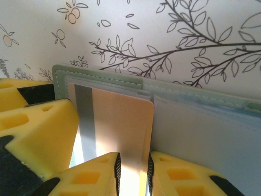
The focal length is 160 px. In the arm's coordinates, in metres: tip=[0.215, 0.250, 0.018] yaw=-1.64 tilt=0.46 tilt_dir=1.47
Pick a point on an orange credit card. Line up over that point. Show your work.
Orange credit card: at (118, 122)
Where the gripper would land: (133, 158)
Offset right in the picture ≈ -0.010 m
Offset up in the picture ≈ 0.022 m
Picture right, in the arm's axes = (cos(yaw), sin(yaw)) = (cos(-1.64), sin(-1.64)) = (-0.069, -0.998)
Picture up, in the arm's axes = (-sin(yaw), cos(yaw)) = (0.998, -0.069)
Move = offset right × picture right + offset up × picture up = -0.010 × (-0.069, -0.998) + 0.022 × (0.998, -0.069) = (0.023, 0.008) m
Goal = tip + move = (0.215, 0.250) + (0.023, 0.008) = (0.238, 0.258) m
Distance to move = √(0.023² + 0.008²) = 0.024 m
Lined up before moving (within 0.02 m)? 0.024 ≥ 0.02, so no
